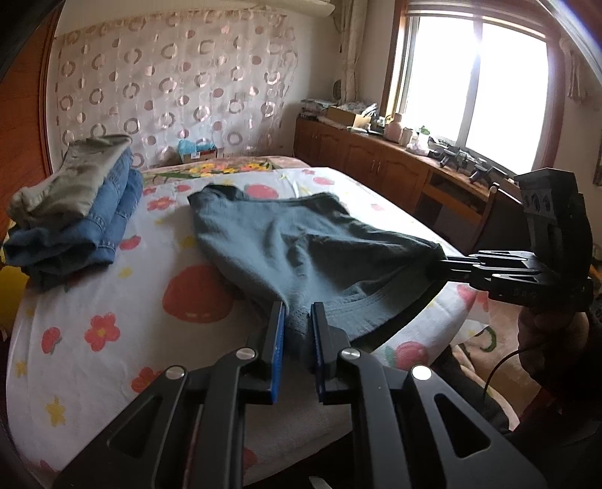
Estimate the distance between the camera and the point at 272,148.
Around 2.12 meters.

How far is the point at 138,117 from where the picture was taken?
1.31 meters or so.

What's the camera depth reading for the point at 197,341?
That's 0.17 meters.

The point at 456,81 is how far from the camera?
Maybe 1.09 meters.

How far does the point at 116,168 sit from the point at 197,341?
Best guess: 0.27 meters.

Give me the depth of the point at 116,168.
Somewhere near 0.23 meters.

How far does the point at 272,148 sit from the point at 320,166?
It comes to 0.53 meters.

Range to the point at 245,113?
It's 1.79 meters away.

